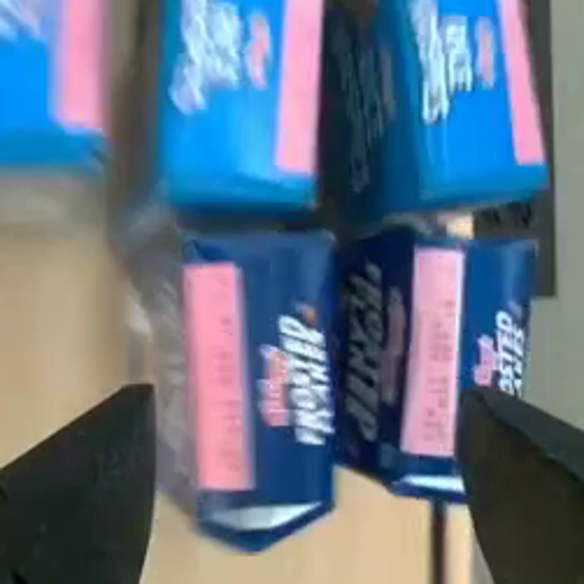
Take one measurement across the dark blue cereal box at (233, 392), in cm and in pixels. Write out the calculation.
Actual size ≈ 7.9 cm
Edges: (233, 236), (233, 545)
Size in the image = 545 - 236 = 309 px
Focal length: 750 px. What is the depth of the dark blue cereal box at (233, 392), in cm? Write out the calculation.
Depth = focal length × actual size / size in the image = 750 × 7.9 / 309 = 19.2 cm
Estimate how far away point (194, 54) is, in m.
0.19
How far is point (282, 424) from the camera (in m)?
0.19
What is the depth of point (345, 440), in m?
0.24
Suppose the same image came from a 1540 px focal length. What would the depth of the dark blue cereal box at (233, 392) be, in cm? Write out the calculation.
Depth = focal length × actual size / size in the image = 1540 × 7.9 / 309 = 39.4 cm
